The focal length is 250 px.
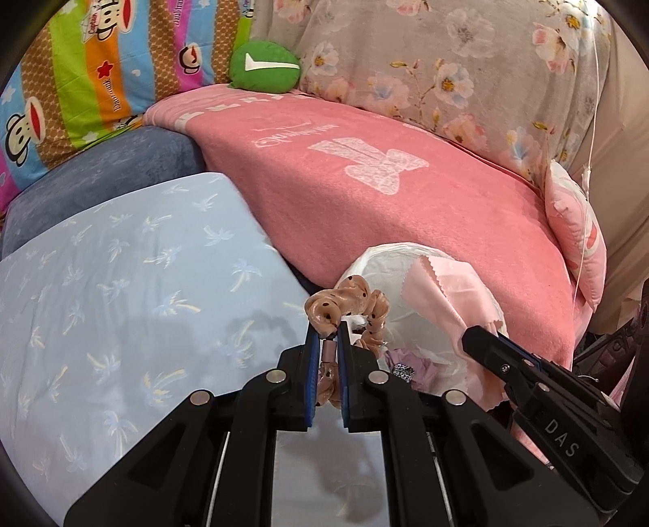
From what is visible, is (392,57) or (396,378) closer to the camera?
(396,378)

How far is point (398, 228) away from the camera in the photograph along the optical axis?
1.257 ft

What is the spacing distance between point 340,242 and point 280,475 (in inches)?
14.83

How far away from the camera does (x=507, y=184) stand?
629mm

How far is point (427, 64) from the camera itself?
0.638 meters

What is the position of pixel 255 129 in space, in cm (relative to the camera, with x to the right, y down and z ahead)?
(-18.1, -33.1, 52.3)

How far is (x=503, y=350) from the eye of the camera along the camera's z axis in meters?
0.111

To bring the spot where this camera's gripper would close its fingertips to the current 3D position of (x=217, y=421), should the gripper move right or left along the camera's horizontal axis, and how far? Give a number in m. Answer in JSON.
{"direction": "left", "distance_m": 0.035}

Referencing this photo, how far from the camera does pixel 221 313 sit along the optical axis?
249mm

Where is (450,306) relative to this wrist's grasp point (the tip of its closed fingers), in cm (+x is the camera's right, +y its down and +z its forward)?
(8.0, -0.7, 2.0)

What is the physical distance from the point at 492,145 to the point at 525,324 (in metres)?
0.720

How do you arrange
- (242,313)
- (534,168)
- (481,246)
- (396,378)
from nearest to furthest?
(396,378) → (242,313) → (481,246) → (534,168)

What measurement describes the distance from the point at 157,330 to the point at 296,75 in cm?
122.5

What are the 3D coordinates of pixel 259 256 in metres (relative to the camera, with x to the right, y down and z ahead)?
(-0.092, -0.012, 0.316)

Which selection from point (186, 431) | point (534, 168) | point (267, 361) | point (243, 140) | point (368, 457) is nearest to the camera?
point (186, 431)

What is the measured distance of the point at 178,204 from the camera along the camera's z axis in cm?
36.0

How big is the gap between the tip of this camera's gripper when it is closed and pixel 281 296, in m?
0.160

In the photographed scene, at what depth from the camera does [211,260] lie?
296 mm

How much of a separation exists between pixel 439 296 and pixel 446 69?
0.921 metres

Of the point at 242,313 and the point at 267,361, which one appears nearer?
the point at 267,361

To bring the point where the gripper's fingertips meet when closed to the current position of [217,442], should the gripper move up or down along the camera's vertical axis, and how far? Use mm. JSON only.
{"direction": "down", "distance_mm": 20}

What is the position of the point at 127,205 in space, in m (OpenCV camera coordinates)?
(-0.371, -0.110, 0.335)

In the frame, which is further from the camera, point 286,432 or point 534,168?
point 534,168

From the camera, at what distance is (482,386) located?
0.412ft

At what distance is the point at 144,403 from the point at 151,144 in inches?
28.32

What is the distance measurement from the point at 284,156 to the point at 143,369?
426 mm

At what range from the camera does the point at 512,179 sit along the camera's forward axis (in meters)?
0.692
